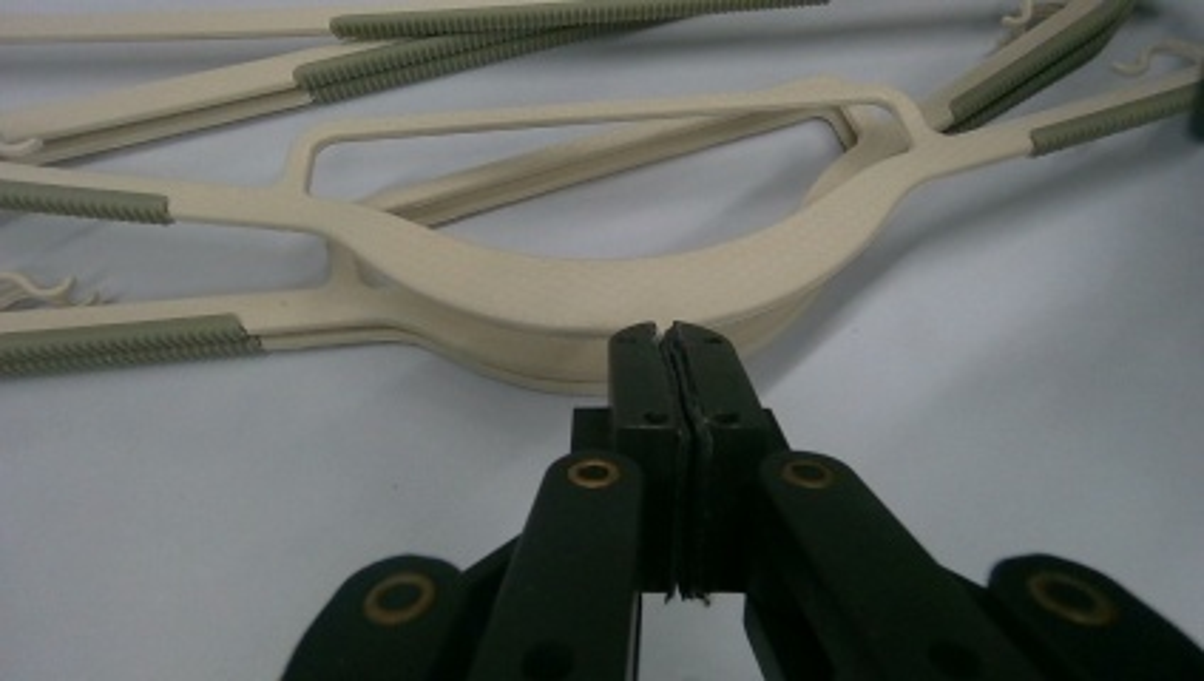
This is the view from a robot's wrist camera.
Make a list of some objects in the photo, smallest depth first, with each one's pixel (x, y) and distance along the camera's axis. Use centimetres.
1. beige plastic clothes hanger: [532, 322], 12.1 cm
2. beige plastic clothes hanger: [1069, 38], 18.6 cm
3. beige plastic clothes hanger: [433, 38], 18.7 cm

